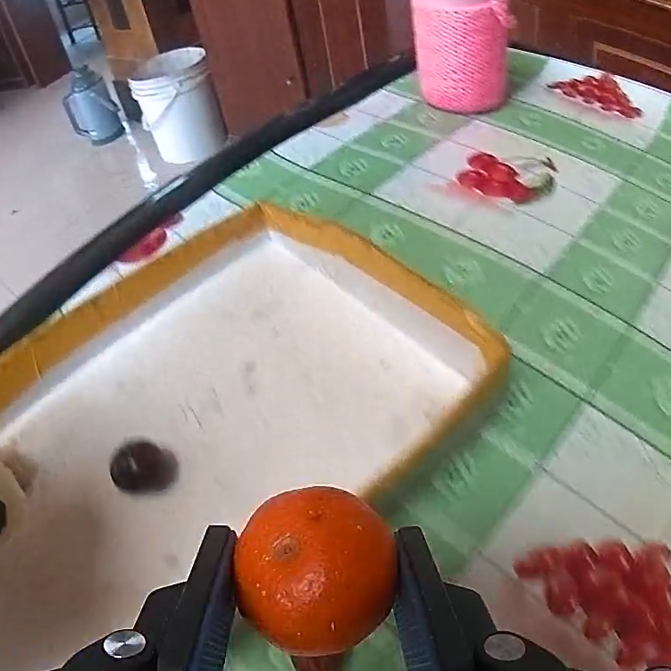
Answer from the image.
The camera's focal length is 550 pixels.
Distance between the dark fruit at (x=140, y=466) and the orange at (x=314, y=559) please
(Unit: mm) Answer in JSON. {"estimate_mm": 161}
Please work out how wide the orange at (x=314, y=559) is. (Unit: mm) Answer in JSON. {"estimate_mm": 33}
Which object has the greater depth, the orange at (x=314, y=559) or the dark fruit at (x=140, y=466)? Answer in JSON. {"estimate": "dark fruit"}
